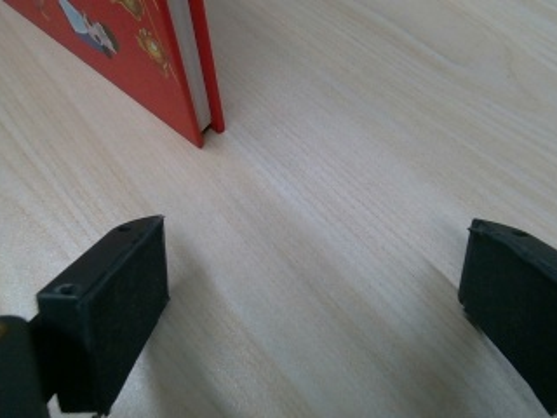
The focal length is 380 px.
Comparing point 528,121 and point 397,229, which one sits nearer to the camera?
point 397,229

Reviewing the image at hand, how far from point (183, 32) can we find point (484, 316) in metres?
0.088

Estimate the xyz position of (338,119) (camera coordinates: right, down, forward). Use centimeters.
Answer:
(2.1, -3.1, 13.2)

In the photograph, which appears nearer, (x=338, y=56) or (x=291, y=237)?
(x=291, y=237)

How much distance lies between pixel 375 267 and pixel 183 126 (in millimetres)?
72

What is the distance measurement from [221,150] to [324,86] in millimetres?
47

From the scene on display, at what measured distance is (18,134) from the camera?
12.9 cm

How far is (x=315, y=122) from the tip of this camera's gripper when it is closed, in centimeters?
4.1

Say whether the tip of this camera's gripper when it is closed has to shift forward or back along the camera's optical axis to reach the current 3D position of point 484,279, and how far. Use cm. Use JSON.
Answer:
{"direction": "back", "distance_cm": 3.1}

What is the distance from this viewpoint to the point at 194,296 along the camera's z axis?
0.102m

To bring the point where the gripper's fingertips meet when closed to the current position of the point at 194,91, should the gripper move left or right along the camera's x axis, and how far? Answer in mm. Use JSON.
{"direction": "left", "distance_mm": 29}

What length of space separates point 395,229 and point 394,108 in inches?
1.89

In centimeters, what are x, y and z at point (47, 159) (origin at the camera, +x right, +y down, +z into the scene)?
(-7.6, -1.6, 12.4)

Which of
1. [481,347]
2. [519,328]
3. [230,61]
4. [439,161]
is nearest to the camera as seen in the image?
[519,328]

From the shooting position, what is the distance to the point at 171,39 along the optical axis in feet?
0.258

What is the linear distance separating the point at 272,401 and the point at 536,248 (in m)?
0.066

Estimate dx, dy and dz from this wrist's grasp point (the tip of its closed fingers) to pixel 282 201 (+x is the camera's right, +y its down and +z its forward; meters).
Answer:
(-0.007, -0.009, 0.004)

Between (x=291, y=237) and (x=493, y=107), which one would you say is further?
(x=493, y=107)

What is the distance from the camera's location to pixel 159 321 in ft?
0.324

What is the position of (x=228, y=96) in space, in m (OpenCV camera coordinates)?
(-0.018, -0.041, 0.138)

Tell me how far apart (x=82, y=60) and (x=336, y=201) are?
0.114 metres

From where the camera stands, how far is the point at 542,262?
2.62 inches

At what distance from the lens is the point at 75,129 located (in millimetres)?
130

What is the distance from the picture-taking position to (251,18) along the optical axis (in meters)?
0.160

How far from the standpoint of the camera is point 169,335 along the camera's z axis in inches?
3.83

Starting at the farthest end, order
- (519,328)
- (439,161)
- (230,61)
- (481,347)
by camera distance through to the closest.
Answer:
(230,61), (439,161), (481,347), (519,328)

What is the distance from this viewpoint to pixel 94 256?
0.062m
